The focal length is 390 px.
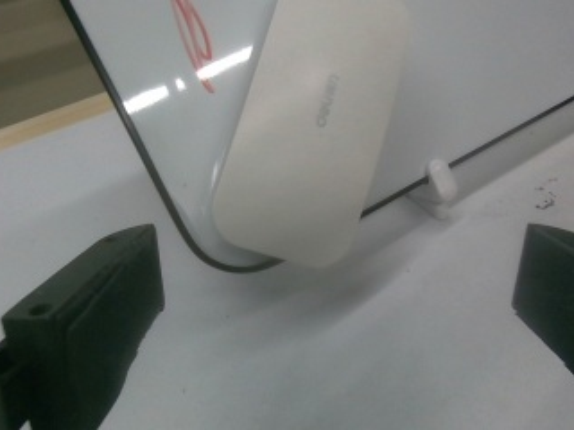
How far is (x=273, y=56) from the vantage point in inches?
6.18

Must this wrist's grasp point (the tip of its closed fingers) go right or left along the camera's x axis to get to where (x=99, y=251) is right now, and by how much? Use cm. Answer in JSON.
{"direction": "left", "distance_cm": 5.1}

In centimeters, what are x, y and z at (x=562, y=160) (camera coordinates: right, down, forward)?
(17.5, -3.5, 24.0)

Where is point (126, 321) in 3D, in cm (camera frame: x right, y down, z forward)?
(-3.1, 2.0, 7.5)

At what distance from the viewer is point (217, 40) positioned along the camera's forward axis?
17.2 centimetres

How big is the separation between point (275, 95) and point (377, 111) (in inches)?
1.76

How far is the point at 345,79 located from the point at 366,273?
0.10m

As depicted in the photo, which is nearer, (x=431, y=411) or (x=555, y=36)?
(x=431, y=411)

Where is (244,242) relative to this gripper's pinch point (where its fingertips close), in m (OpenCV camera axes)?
(-0.030, 0.004, 0.048)

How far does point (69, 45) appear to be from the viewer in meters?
1.24

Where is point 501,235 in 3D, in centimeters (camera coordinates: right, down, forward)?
(11.7, 1.1, 20.9)

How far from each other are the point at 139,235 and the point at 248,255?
9.3cm

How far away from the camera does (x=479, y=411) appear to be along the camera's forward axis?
155 millimetres

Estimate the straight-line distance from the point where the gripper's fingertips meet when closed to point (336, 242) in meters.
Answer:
0.05

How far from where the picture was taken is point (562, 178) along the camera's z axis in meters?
0.23

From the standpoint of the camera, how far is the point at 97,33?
16.0cm

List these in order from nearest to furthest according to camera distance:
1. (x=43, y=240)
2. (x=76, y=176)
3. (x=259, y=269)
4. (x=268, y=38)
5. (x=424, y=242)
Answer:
(x=268, y=38)
(x=259, y=269)
(x=424, y=242)
(x=43, y=240)
(x=76, y=176)

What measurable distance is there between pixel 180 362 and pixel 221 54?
0.474 ft

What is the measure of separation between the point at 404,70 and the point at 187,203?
0.13 m

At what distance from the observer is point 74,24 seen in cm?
15.8

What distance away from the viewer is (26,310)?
60mm

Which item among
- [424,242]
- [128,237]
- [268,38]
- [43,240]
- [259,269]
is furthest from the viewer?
[43,240]

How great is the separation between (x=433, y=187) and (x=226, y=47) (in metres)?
0.13

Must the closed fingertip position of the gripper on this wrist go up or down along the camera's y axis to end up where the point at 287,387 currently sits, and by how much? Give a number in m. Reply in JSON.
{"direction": "down", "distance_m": 0.069}

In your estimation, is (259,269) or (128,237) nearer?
(128,237)

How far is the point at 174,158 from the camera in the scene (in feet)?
0.55
